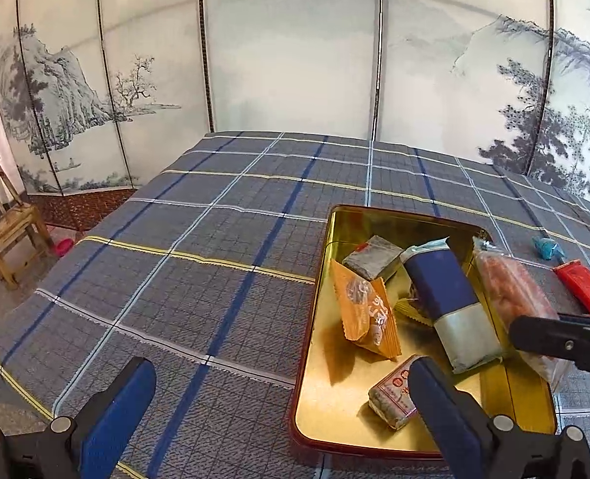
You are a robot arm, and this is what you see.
### So how far away from us is the point at (215, 470) in this picture? Report lengths in millimetres.
The camera is 142 millimetres from the point at (215, 470).

### Can you tell me which is farther away, the point at (383, 180) or the point at (489, 388)?
The point at (383, 180) is the farther one.

### Measure the point at (489, 388) to the point at (515, 212), straight line. Report lengths in millimetres.
Best guess: 381 millimetres.

### For my depth test, please say which of the point at (515, 212) and the point at (213, 460) is the farther object.
The more distant is the point at (515, 212).

### What distance separates the point at (166, 288) from the camera? Report lengths in millimetres.
277 millimetres, roughly.

### i need the depth for the point at (391, 101)
Report lengths in millimetres.
741 millimetres.

